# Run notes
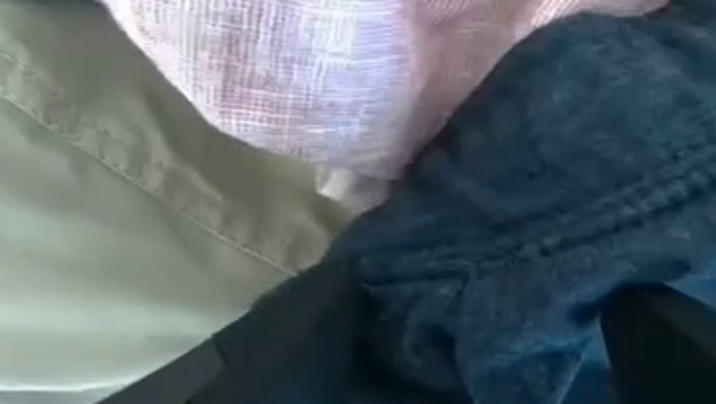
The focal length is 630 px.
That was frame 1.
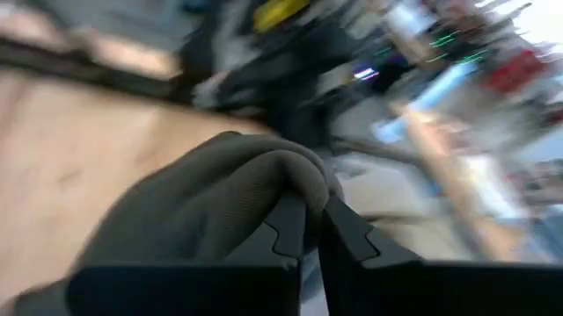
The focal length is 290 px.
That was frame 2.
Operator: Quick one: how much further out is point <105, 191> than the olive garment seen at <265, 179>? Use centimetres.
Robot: 36.3cm.
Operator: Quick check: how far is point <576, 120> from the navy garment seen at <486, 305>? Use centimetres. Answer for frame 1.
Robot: 3.3cm.
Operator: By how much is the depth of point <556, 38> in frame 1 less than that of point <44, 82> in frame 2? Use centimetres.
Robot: 41.5cm.
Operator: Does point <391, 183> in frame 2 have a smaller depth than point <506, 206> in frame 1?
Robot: No.
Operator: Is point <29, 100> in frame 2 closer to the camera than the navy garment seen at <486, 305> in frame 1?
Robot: No.
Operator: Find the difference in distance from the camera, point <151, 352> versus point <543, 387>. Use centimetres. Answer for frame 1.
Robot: 8.6cm.
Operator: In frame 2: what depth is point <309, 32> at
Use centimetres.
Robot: 27.6cm.
